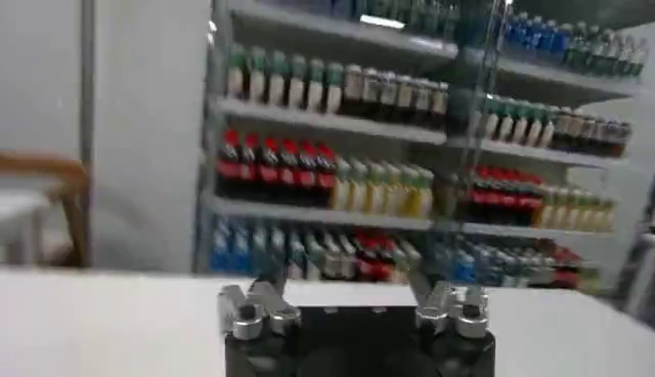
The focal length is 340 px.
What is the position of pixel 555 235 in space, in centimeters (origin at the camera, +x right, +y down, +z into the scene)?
(104.9, 19.6, 155.1)

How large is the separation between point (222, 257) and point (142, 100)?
919 millimetres

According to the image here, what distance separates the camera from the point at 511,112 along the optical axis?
1.438 m

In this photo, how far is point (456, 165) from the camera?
1304 millimetres

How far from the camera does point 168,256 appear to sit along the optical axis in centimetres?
179.9

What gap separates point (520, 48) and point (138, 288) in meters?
1.597

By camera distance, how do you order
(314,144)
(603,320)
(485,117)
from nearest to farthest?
(603,320) < (485,117) < (314,144)

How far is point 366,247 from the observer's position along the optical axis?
1.392 meters

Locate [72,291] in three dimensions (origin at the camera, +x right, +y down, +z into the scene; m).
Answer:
(-0.346, 0.133, 0.452)

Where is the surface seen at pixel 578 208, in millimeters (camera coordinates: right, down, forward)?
(1197, 75, 1602)

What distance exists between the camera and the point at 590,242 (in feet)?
7.208

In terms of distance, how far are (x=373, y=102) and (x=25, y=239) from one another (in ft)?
3.686

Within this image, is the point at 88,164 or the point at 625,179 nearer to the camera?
the point at 88,164

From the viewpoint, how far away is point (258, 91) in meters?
1.204

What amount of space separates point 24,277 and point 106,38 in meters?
1.490

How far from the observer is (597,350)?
49.3cm

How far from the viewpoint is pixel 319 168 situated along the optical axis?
129.7 centimetres

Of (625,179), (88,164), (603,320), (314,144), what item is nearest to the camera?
(603,320)

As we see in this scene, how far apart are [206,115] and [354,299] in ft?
2.611

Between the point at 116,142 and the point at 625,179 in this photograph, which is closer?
the point at 116,142

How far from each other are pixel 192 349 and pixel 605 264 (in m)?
2.823

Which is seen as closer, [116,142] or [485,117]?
[485,117]

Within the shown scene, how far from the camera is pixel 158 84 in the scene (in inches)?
63.63
